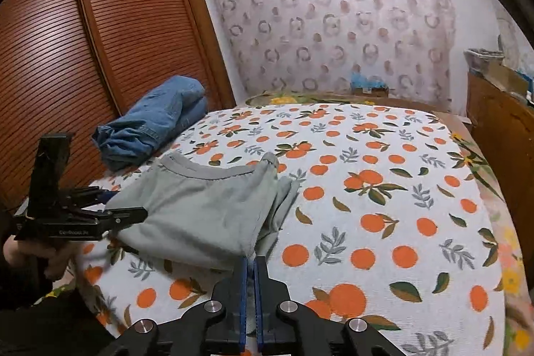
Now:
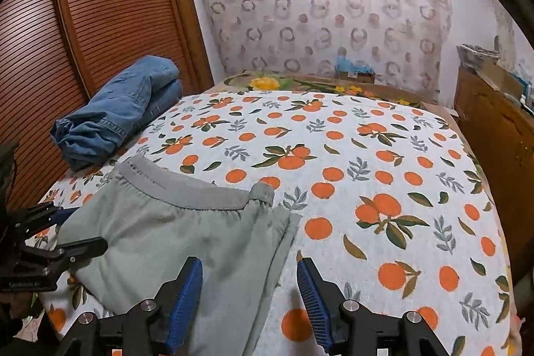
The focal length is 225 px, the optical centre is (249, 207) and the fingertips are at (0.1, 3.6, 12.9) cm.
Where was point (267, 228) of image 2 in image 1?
[273, 179]
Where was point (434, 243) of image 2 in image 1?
[412, 202]
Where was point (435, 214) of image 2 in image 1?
[414, 182]
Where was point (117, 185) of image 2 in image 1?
[158, 171]
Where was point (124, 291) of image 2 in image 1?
[165, 237]
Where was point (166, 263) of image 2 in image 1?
[195, 217]
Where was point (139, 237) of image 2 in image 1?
[175, 204]
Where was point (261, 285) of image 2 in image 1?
[266, 212]
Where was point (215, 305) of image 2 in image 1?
[230, 226]
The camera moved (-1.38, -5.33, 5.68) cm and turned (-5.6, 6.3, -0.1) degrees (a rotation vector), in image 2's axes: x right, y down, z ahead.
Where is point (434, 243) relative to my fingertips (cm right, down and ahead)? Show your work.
In image 1: (412, 202)
Lens distortion: too large to triangulate
Depth ≈ 13.8 cm
Right of the camera ≈ 15.4 cm
Down from the camera ≈ 3.0 cm
From the fingertips = (right, down, depth) − fingertips = (15.4, 3.0, 13.8) − (0.1, 3.6, 12.9) = (15.3, -0.6, 0.9) cm
Is that point where the fingertips would close? no
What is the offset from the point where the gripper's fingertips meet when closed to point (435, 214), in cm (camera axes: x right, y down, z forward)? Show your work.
In image 1: (414, 182)
Lens distortion: too large to triangulate
Depth ≈ 15.6 cm
Right of the camera ≈ 17.3 cm
Down from the camera ≈ 0.6 cm
From the fingertips = (right, down, depth) − fingertips = (17.3, 0.6, 15.6) − (0.1, 3.6, 12.9) = (17.2, -3.0, 2.7) cm
Is that point where the fingertips would close? no
